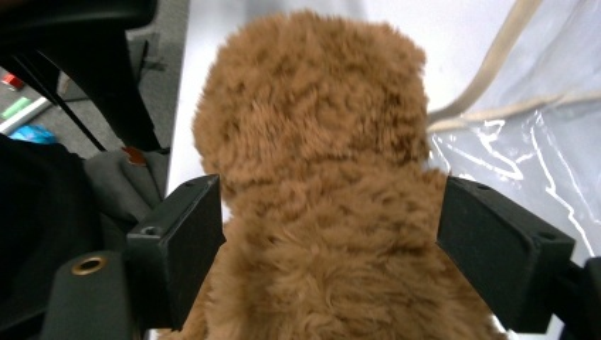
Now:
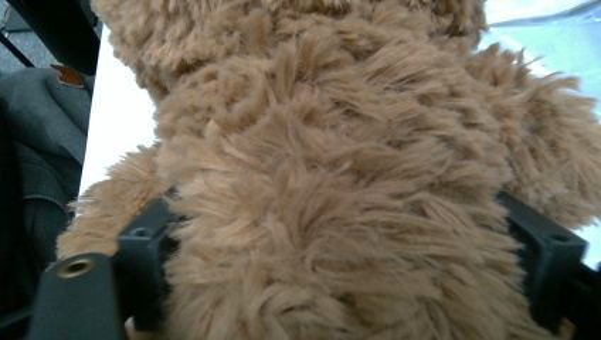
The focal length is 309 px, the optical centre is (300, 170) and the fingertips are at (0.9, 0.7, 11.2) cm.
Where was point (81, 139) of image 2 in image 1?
[146, 209]
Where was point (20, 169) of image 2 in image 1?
[102, 233]
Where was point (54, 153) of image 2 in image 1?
[123, 219]
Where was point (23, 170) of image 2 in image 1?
[104, 234]
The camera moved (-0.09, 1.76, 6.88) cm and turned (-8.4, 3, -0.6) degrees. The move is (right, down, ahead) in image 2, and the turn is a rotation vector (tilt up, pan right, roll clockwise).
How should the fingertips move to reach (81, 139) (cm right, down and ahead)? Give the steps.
Match in image 1: (146, 209)
Lens distortion: small
With the camera's turn undone = (146, 209) rotated by (8.4, -3, 0.6) degrees = (126, 162)
Parallax in x = 126 − 81 = 45 px
Pixels from centre = 126 − 300 = -174 px
Depth = (focal length × move right − pixels from centre × move ahead) ÷ parallax = (309 × (-0.09) − (-174) × 6.88) ÷ 45 = (-27.81 − (-1197.12)) ÷ 45 = 1169.31 ÷ 45 = 26.0 cm
Right of the camera ≈ -18.6 cm
Down from the camera ≈ -2.6 cm
Offset = (right, down, depth) − fingertips = (-18.6, -2.6, 26.0) − (0.9, 0.7, 11.2) = (-19.5, -3.3, 14.8) cm
Is that point where the fingertips would close? no
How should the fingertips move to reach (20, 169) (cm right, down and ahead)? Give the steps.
Match in image 1: (102, 233)
Lens distortion: small
With the camera's turn undone = (102, 233) rotated by (8.4, -3, 0.6) degrees = (82, 186)
Parallax in x = 82 − 20 = 62 px
Pixels from centre = 82 − 300 = -218 px
Depth = (focal length × move right − pixels from centre × move ahead) ÷ parallax = (309 × (-0.09) − (-218) × 6.88) ÷ 62 = (-27.81 − (-1499.84)) ÷ 62 = 1472.03 ÷ 62 = 23.7 cm
Right of the camera ≈ -21.7 cm
Down from the camera ≈ -0.1 cm
Offset = (right, down, depth) − fingertips = (-21.7, -0.1, 23.7) − (0.9, 0.7, 11.2) = (-22.6, -0.8, 12.5) cm
Is that point where the fingertips would close? no
